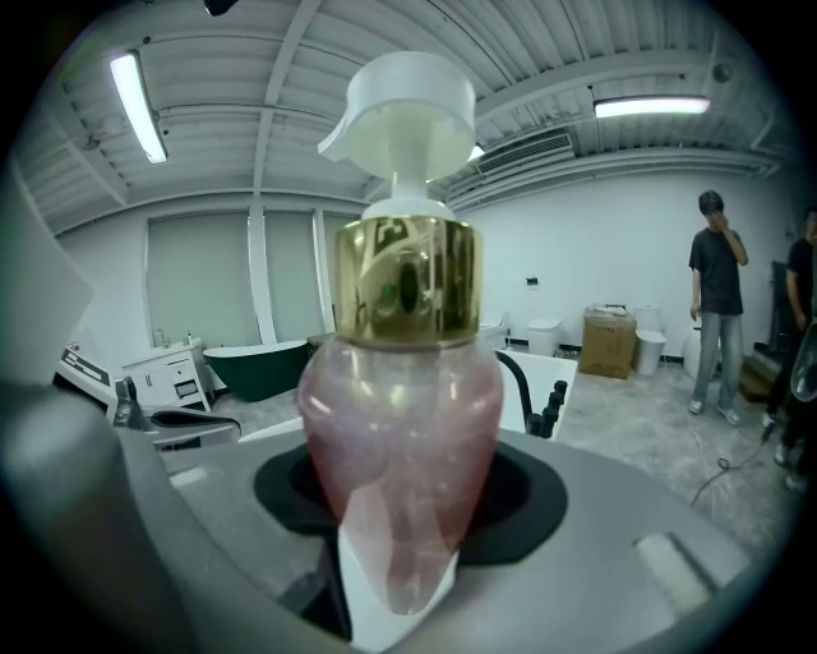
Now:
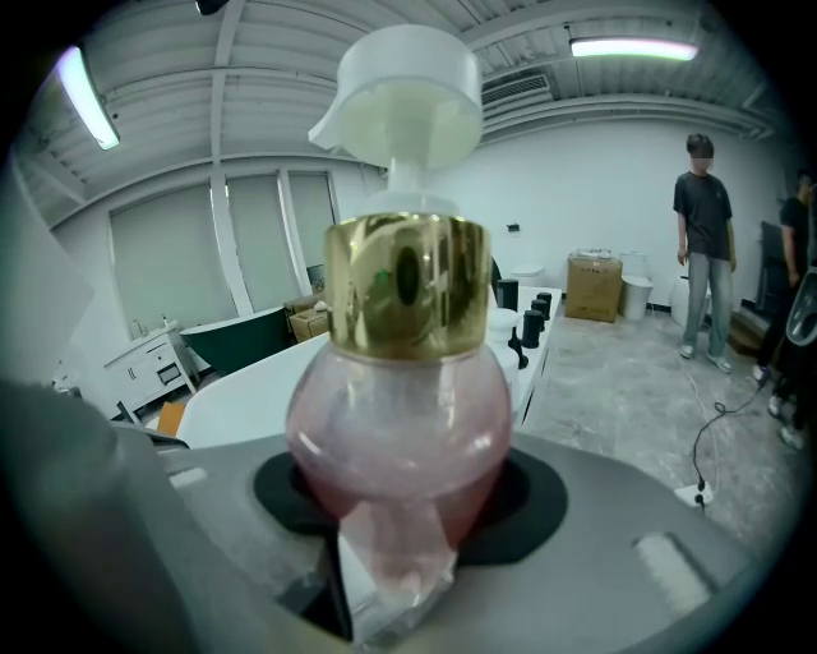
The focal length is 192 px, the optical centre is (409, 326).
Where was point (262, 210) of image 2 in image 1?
[296, 244]
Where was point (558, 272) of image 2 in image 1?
[574, 328]
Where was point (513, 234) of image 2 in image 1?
[532, 287]
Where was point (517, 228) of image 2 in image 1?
[536, 281]
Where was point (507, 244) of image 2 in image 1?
[525, 297]
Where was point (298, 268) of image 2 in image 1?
[324, 305]
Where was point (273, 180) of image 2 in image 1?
[309, 218]
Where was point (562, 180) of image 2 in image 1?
[580, 236]
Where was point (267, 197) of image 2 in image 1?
[301, 233]
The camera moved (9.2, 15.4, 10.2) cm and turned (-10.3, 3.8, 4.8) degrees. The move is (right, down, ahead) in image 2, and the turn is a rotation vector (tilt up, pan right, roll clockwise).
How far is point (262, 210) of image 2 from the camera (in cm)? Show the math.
Match in image 1: (296, 244)
Lens distortion: too large to triangulate
Estimated depth ≈ 219.3 cm
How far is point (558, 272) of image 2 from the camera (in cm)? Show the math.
Match in image 1: (574, 328)
Lens distortion: too large to triangulate
Estimated depth ≈ 236.9 cm
